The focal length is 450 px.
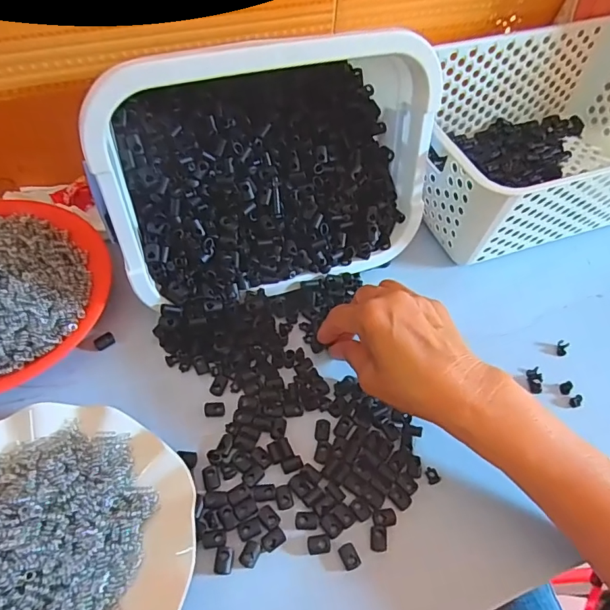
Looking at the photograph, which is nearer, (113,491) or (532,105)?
(113,491)

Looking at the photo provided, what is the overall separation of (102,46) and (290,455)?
0.366 m

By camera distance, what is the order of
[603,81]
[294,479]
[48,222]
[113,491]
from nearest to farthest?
[113,491] → [294,479] → [48,222] → [603,81]

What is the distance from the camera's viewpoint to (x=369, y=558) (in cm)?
29.5

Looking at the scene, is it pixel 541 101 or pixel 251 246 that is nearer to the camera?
pixel 251 246

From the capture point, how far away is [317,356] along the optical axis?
0.378 m

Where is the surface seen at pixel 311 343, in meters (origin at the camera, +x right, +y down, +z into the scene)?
(0.006, 0.033, 0.382)

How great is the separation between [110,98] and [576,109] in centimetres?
54.1

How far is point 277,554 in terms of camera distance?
11.52 inches

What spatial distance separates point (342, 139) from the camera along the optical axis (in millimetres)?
388

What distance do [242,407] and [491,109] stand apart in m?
0.439

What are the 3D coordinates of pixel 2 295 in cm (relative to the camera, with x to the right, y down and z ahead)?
(-23.3, -0.7, 34.9)

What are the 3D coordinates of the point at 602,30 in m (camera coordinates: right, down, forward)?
(0.322, -0.297, 0.489)

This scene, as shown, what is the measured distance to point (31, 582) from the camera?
9.96 inches

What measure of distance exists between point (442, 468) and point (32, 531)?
26.9cm

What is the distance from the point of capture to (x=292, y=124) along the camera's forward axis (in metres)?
0.378

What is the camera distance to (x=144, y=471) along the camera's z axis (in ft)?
0.975

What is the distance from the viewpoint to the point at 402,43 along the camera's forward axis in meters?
0.311

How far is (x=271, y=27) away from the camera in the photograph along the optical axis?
418 millimetres

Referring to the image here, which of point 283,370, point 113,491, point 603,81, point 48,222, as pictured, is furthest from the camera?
point 603,81

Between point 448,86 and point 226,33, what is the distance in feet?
0.765

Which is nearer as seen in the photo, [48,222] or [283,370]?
[283,370]

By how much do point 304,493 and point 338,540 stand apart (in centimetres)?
3.7
